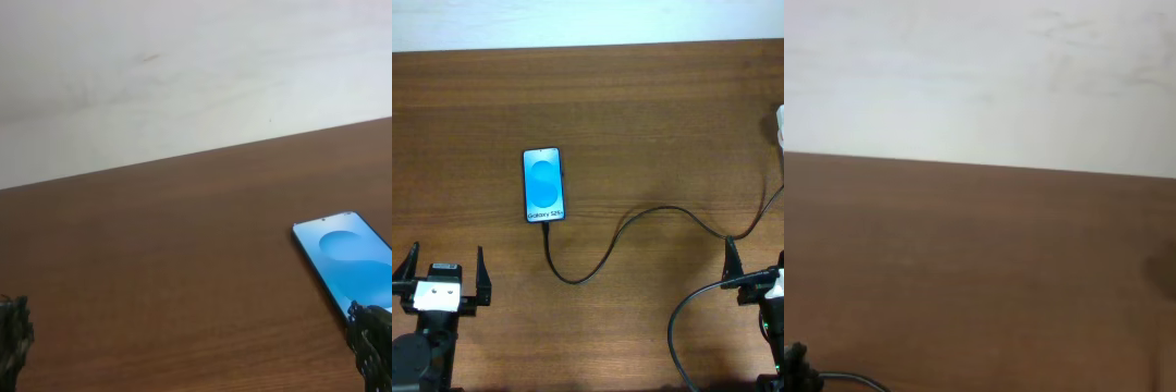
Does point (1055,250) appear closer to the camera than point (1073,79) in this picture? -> Yes
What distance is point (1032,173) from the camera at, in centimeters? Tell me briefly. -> I'd say 61.2 centimeters.
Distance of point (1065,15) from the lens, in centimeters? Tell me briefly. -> 53.3 centimeters, roughly.
